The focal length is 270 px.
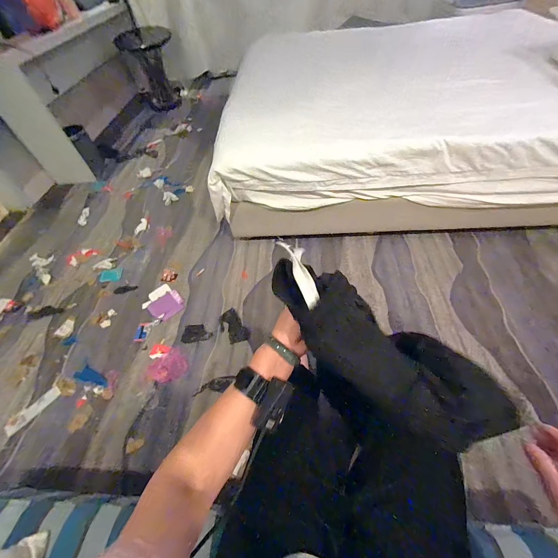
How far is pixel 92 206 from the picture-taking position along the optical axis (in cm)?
169.8

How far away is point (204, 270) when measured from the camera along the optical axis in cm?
136.3

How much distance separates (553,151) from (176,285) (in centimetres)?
167.6

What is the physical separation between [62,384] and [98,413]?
204 mm

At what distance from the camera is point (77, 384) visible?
1056 millimetres

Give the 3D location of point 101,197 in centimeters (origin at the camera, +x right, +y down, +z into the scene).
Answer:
(-114.1, -52.3, 173.8)

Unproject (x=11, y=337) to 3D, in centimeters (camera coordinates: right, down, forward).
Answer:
(-116.2, 25.4, 117.6)

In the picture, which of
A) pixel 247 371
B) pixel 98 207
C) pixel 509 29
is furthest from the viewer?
pixel 98 207

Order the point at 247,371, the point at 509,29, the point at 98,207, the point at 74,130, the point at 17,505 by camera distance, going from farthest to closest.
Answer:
the point at 74,130 → the point at 98,207 → the point at 509,29 → the point at 17,505 → the point at 247,371

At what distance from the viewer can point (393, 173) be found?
1.096 meters

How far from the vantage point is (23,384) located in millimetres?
1109

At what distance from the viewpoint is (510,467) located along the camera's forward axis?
76.0 centimetres

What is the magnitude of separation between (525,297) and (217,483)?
4.872 feet

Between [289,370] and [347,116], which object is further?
[347,116]

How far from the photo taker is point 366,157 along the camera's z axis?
1.083 meters

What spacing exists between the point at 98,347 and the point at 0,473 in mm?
460

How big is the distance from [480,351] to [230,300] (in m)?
1.008

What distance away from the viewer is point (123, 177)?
195.2 cm

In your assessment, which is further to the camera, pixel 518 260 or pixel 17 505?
pixel 518 260

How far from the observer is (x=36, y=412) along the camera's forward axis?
3.281 feet

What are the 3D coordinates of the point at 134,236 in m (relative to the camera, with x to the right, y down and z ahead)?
(-0.823, -0.243, 1.534)

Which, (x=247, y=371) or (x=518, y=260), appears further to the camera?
(x=518, y=260)

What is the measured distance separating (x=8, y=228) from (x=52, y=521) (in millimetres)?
1658
